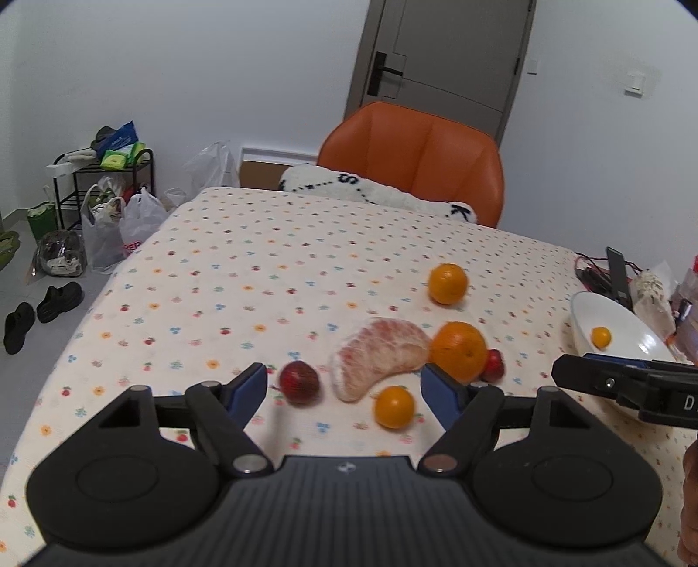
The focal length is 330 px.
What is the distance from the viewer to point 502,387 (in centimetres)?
22.5

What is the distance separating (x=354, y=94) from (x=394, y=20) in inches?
18.34

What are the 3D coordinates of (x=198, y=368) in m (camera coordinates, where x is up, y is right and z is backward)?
(-0.049, -0.095, -0.189)

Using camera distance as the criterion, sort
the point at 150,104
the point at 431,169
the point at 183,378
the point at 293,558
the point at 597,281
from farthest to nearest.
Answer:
the point at 150,104
the point at 431,169
the point at 597,281
the point at 183,378
the point at 293,558

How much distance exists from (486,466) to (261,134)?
1.718 m

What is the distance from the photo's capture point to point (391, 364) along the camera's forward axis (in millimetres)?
215

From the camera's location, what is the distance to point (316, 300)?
10.65 inches

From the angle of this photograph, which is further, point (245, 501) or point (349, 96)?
point (349, 96)

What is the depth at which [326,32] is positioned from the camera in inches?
47.00

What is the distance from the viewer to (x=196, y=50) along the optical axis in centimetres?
115.0

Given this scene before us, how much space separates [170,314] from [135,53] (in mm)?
1806

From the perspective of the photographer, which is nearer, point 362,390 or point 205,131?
point 362,390

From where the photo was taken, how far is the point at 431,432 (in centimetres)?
18.5

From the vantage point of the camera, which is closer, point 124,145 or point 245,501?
point 245,501

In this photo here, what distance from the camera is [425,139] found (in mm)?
770

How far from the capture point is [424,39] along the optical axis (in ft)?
4.004

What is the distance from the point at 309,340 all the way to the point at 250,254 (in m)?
0.127

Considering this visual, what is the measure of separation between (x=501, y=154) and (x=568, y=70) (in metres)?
0.672

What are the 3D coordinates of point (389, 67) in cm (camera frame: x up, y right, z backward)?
(110.3, 21.3, -131.4)

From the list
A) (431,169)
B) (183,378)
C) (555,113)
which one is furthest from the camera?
(555,113)

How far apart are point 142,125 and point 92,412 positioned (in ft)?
5.928

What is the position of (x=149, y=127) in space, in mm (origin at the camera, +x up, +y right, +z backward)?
(885, -1057, -1345)

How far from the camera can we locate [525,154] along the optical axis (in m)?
1.355
